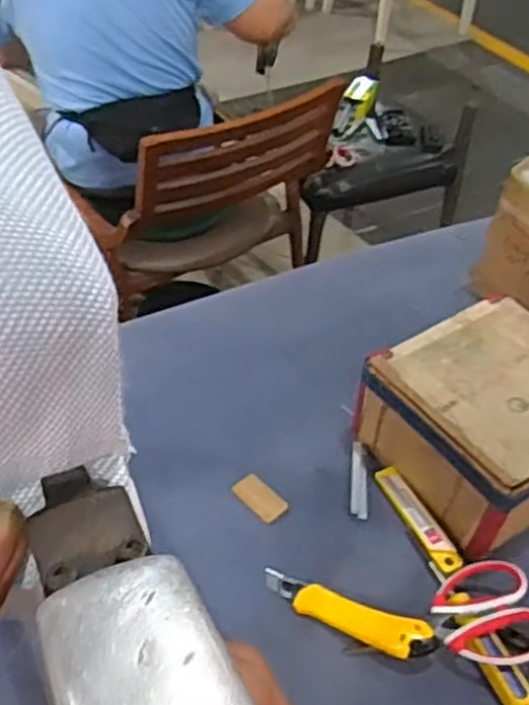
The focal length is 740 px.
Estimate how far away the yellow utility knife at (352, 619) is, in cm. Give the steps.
Edges: (266, 584), (440, 644)
True span across the line of sight ≈ 18.1 cm
Span in pixels = sqrt((440 - 266)^2 + (644 - 584)^2) = 184 px
Depth = focal length * true span / span in pixels = 740 * 18.1 / 184 = 72.8 cm
